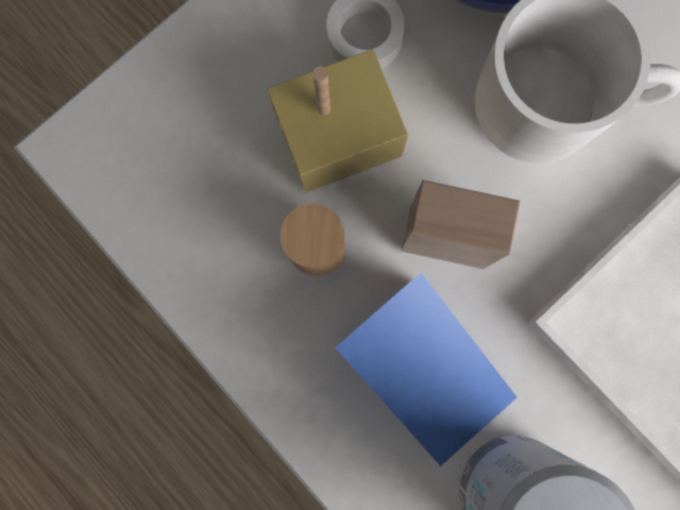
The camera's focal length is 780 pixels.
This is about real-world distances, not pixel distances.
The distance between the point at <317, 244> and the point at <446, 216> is 75 millimeters.
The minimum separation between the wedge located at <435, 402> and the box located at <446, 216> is 16 millimeters.
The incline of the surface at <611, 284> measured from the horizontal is 0 deg.
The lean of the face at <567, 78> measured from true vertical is 90 deg.
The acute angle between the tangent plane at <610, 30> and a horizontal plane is 89 deg.
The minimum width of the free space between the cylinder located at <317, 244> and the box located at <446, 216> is 34 millimeters.
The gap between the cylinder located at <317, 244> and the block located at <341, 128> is 17 millimeters.
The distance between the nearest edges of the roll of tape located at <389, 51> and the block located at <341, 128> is 4 millimeters.
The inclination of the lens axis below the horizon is 84 deg.
